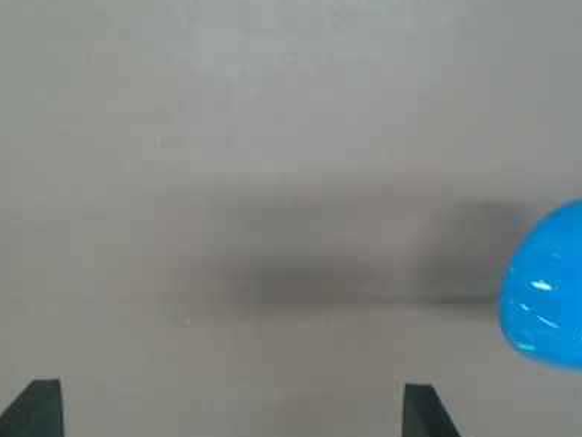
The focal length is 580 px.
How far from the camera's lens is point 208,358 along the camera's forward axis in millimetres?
617

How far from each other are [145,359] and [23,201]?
0.210 m

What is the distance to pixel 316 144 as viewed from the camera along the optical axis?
562 mm

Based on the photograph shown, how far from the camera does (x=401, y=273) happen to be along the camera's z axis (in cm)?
58.8

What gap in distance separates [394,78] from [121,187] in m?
0.289

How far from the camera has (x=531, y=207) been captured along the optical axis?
568mm

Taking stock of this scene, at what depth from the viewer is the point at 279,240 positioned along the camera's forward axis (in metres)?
0.585

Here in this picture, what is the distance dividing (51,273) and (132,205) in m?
0.116

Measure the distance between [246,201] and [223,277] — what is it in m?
0.083

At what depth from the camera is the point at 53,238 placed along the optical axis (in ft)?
1.951

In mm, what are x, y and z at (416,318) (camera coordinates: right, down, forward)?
(127, 100, 598)

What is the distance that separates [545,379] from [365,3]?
0.419 metres

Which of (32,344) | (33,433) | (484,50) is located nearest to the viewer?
(33,433)

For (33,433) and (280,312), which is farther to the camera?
(280,312)

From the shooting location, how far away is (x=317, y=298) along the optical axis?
59.7cm

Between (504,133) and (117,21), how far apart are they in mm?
387

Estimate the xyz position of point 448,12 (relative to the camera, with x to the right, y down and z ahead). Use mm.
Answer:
(146, -191, 529)

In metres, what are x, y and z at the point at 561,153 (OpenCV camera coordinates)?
(0.259, -0.063, 0.554)

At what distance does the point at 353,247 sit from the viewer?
0.584 metres

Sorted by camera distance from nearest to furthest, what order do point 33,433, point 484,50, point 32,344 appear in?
point 33,433, point 484,50, point 32,344

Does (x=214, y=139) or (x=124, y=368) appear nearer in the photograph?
(x=214, y=139)

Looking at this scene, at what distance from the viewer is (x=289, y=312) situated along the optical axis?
23.71 inches

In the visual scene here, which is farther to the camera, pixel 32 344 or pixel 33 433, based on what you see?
pixel 32 344
